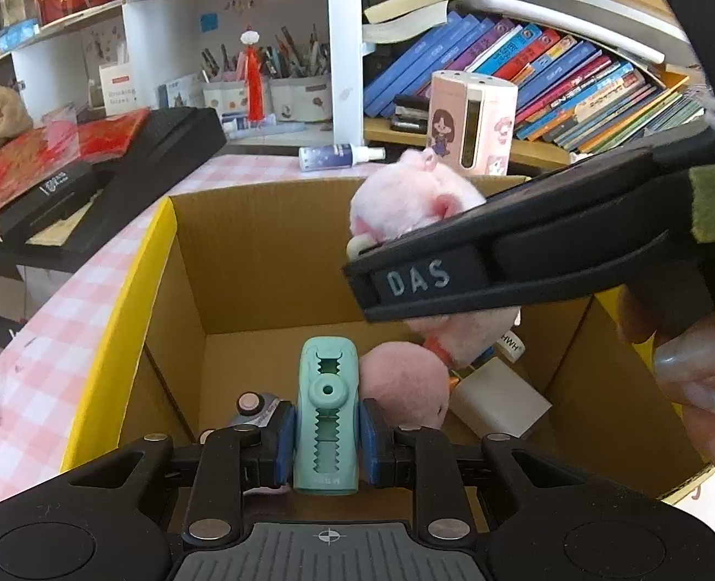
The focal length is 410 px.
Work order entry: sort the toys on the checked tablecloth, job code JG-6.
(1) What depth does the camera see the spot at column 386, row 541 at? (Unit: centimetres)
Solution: 5.6 centimeters
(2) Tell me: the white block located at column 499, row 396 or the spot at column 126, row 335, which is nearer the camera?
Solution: the spot at column 126, row 335
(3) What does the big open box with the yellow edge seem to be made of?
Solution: Cardboard
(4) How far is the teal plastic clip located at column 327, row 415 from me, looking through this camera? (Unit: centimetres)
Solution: 12.8 centimeters
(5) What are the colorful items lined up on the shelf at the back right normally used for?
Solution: Reading
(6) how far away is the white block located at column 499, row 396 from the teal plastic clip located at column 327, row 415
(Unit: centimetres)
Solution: 13.7 centimeters
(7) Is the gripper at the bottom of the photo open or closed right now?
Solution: Closed on an object
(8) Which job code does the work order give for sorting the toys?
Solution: JG-6
